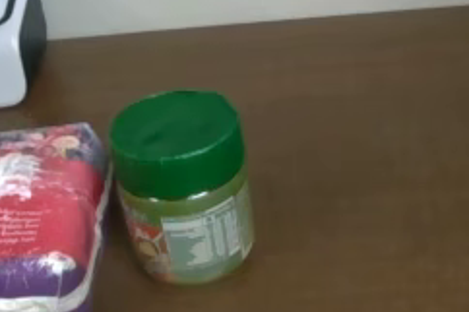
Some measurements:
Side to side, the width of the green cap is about six centimetres.
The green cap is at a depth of thirty centimetres.
